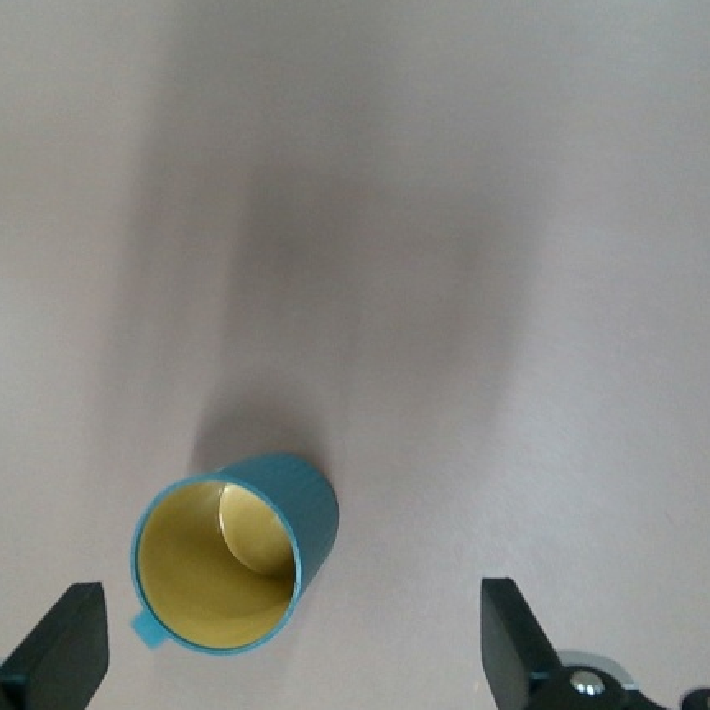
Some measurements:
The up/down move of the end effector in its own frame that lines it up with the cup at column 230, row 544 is 7.3 cm down.
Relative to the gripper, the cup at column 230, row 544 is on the left.
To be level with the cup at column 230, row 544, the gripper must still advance 20.2 cm.
